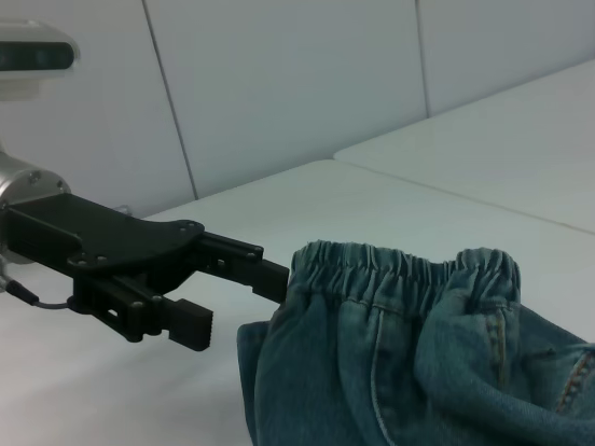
| front-most of the point at (203, 396), the point at (414, 296) | The point at (414, 296). |
| camera-to-point at (1, 435) distance | 459 millimetres. |
| the point at (187, 27) camera distance | 805 millimetres. |
| the point at (415, 84) depth from viewpoint | 987 millimetres. |
| camera-to-point at (436, 418) distance | 328 millimetres. |
| camera range to the point at (32, 290) | 682 millimetres. |
